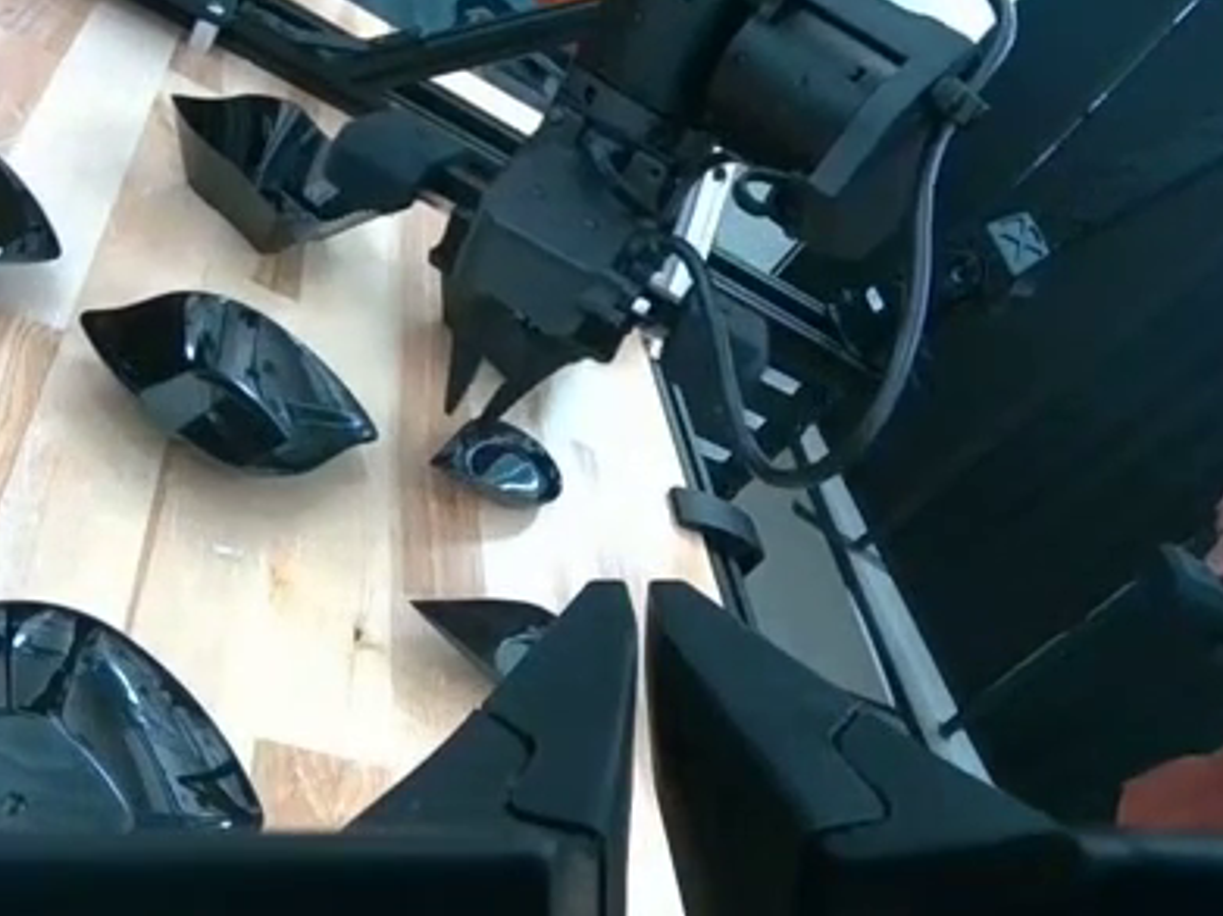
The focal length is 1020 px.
If this photo were printed on thin paper and viewed from the printed side, on which side would the glossy black teardrop-shaped mini plate at (4, 726) be: right or left?
Left.
Which half of the photo would you search to find the glossy black teardrop plate at (242, 395), left or right?
Left.
Which vertical rule-of-thirds line is the glossy black teardrop-shaped mini plate at (4, 726) nearer to: left or right?
Left.
